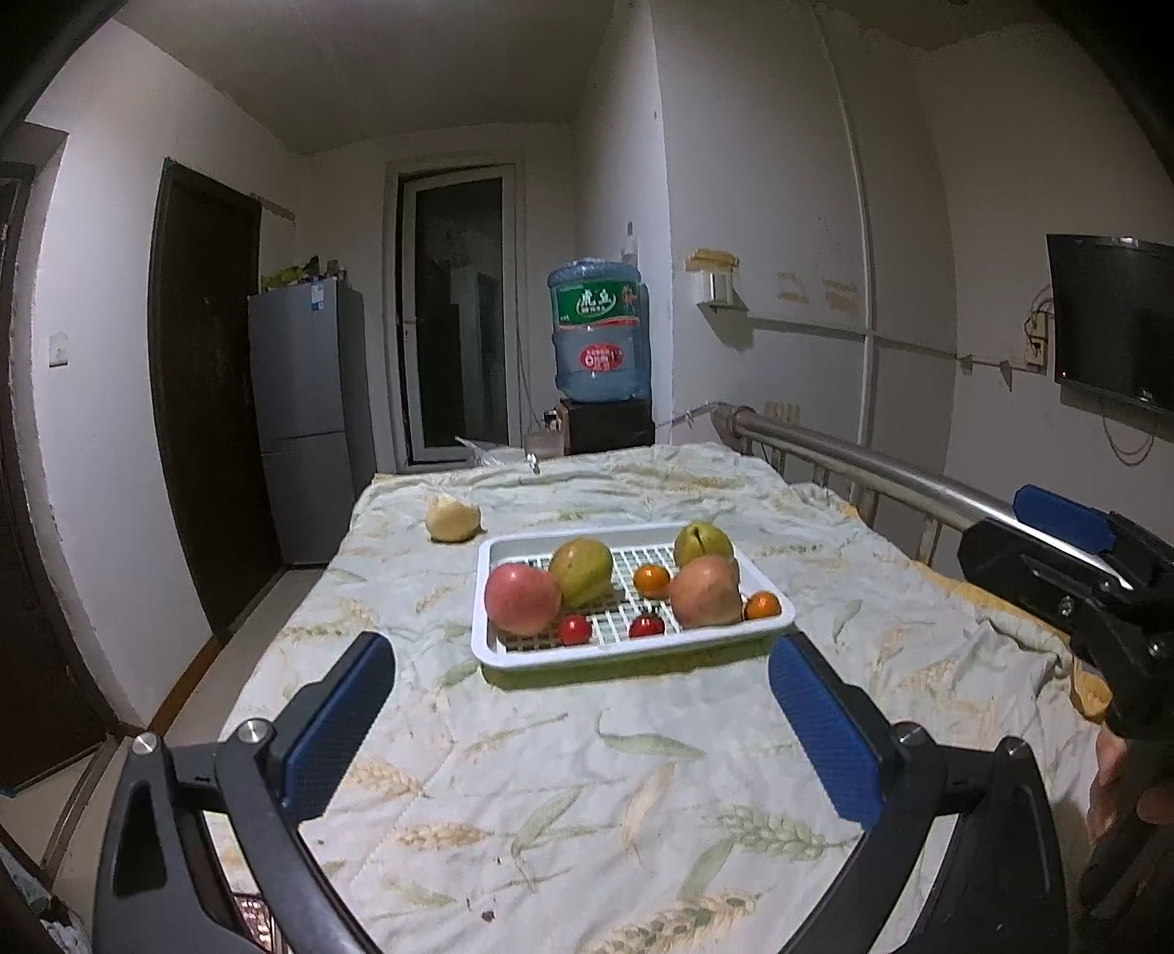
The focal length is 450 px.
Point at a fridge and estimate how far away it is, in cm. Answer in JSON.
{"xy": [309, 419], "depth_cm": 185.3}
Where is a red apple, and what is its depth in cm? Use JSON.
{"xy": [522, 599], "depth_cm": 39.8}
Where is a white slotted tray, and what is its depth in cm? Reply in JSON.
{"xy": [778, 615], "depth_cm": 41.2}
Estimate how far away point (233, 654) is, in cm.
140.4
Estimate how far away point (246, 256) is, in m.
1.509
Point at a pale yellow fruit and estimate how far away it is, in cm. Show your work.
Position in the image: (452, 518)
Opposite edges: (425, 519), (481, 519)
Span in the image = 481 - 425 = 56 px
Physical span ≈ 8.5 cm
Distance = focal length × physical span / span in the image = 450 × 8.5 / 56 = 68.3 cm
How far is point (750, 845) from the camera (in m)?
0.207
